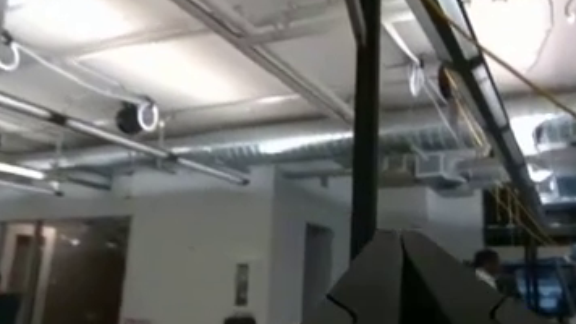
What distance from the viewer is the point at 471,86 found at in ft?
9.641

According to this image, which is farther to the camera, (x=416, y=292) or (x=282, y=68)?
(x=282, y=68)

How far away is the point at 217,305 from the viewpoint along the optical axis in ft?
19.901

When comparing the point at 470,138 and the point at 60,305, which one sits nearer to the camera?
the point at 470,138

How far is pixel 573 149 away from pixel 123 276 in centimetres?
503.2

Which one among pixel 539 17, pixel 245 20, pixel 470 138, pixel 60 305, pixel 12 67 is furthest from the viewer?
pixel 60 305

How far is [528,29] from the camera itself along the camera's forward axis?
3.452m

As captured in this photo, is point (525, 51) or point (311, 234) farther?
point (311, 234)

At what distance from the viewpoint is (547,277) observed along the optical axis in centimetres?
526.7

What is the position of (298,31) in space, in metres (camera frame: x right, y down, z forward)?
(0.085, -0.907, 3.675)

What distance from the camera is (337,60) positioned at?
13.943 ft

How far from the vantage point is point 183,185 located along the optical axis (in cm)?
642.3

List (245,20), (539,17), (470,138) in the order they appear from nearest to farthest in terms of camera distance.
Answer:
(539,17) < (245,20) < (470,138)

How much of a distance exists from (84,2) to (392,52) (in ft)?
7.382

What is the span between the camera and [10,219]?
19.928 ft

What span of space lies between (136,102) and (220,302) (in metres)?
2.397

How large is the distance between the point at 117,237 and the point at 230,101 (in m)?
2.170

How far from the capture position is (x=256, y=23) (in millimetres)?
3840

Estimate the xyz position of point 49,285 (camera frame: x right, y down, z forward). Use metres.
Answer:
(-2.530, 1.331, 5.981)

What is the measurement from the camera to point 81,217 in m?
6.181

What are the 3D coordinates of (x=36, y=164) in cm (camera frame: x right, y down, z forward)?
(-266.3, 2.6, 599.0)

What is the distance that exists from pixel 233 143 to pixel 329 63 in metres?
1.672

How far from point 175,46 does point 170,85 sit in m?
0.748
